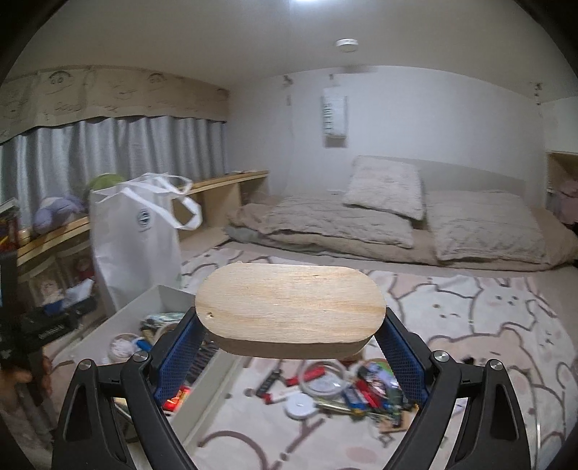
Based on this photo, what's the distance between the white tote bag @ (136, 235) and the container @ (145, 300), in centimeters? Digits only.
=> 16
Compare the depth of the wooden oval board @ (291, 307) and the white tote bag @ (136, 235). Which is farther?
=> white tote bag
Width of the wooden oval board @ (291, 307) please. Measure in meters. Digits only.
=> 0.05
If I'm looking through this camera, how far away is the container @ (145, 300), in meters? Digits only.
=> 0.44
